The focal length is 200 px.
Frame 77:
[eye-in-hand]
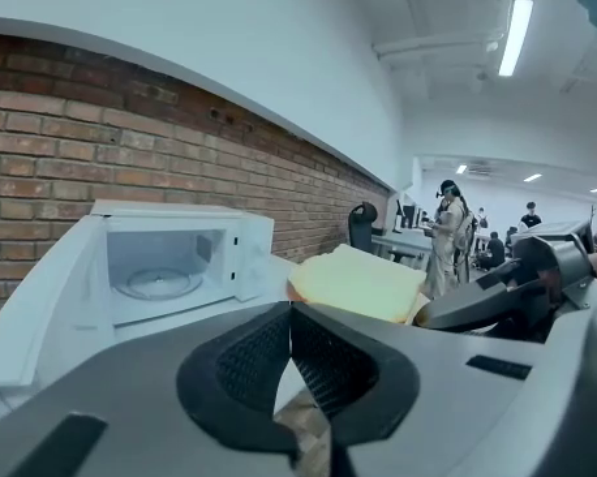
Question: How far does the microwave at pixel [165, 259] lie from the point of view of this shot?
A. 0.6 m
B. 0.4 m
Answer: A. 0.6 m

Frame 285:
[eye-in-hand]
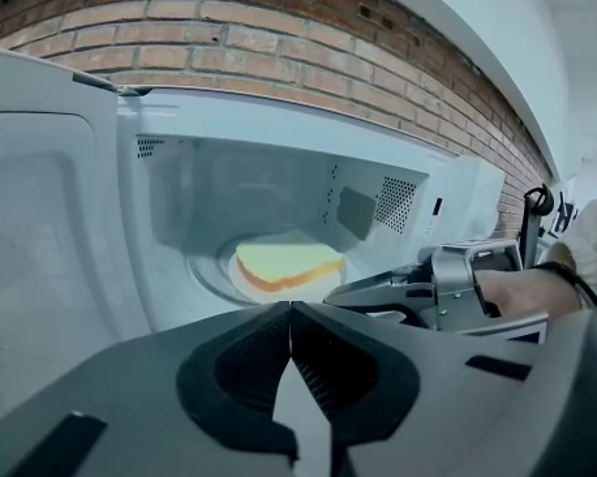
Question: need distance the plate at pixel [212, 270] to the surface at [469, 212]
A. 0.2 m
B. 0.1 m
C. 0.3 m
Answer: C. 0.3 m

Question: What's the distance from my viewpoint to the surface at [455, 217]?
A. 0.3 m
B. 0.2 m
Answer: B. 0.2 m

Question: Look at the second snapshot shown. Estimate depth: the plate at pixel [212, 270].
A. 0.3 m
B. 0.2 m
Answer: A. 0.3 m

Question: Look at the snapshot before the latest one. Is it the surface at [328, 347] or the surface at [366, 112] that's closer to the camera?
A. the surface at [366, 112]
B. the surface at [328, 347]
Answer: B. the surface at [328, 347]

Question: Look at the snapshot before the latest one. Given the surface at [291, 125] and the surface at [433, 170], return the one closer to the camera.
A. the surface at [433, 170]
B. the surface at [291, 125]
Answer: B. the surface at [291, 125]

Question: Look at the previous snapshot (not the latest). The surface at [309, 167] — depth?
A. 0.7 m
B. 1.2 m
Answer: B. 1.2 m

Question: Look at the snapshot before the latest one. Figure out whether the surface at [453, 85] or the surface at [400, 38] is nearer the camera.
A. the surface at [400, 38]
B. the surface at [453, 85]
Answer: A. the surface at [400, 38]

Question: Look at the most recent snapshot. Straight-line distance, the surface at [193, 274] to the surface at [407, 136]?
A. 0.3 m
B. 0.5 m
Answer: A. 0.3 m

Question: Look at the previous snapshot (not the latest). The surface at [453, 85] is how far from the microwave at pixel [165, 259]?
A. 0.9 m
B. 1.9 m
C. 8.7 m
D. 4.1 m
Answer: D. 4.1 m

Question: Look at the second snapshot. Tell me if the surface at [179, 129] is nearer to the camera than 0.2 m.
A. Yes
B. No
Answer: A. Yes

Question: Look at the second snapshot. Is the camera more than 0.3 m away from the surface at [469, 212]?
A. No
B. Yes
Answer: A. No

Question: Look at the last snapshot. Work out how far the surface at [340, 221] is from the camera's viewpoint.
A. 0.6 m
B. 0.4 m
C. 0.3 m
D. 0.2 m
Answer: B. 0.4 m

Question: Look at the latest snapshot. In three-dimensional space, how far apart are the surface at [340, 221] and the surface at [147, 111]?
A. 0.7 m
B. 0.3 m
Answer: B. 0.3 m

